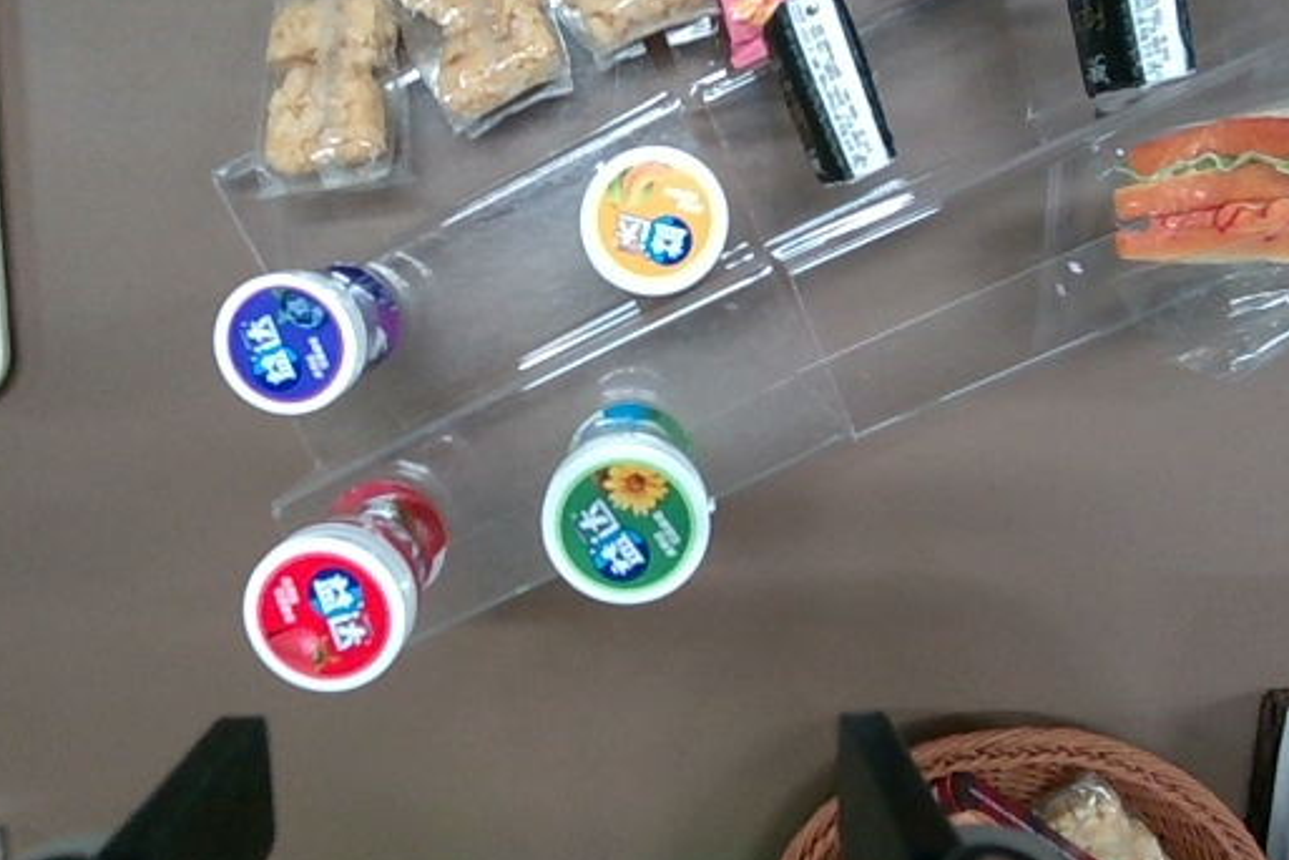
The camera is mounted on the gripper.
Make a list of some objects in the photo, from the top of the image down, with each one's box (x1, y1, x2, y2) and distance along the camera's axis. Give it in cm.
- white round object: [580, 146, 729, 297], 36.1 cm
- white round object: [214, 272, 369, 417], 37.0 cm
- white round object: [540, 430, 711, 606], 31.3 cm
- white round object: [244, 523, 417, 692], 31.9 cm

